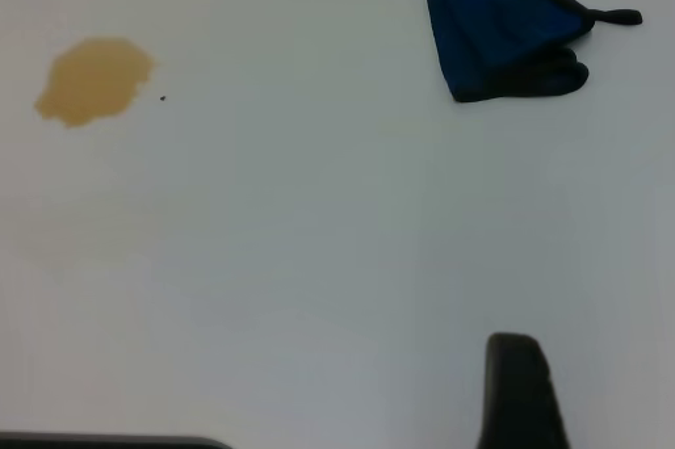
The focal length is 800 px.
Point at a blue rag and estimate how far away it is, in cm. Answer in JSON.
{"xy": [502, 25], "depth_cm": 61.0}
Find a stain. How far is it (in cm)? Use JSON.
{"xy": [96, 78], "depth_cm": 61.2}
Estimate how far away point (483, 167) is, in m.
0.55
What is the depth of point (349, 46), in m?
0.62
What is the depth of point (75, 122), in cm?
58.9
